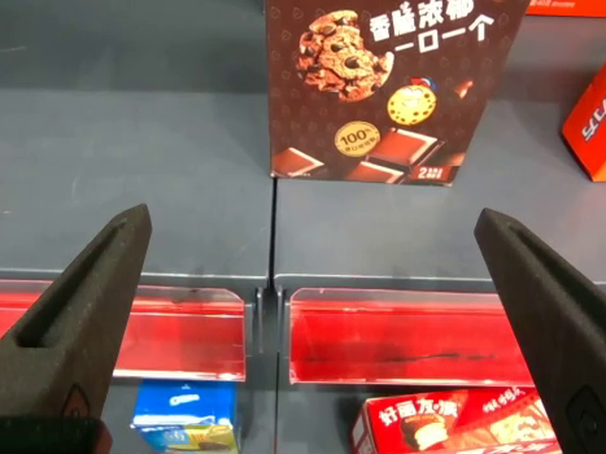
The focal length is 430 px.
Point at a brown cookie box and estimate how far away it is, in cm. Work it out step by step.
Position in the image: (384, 84)
Opposite edges: (269, 93), (491, 93)
Size in the image = 491 - 269 = 222 px
Actual size ~ 9.3 cm
Distance from the camera = focal length * actual size / size in the image = 430 * 9.3 / 222 = 18.0 cm
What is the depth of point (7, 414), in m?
0.06
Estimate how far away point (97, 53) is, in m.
0.29
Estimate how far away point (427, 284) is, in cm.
18.4
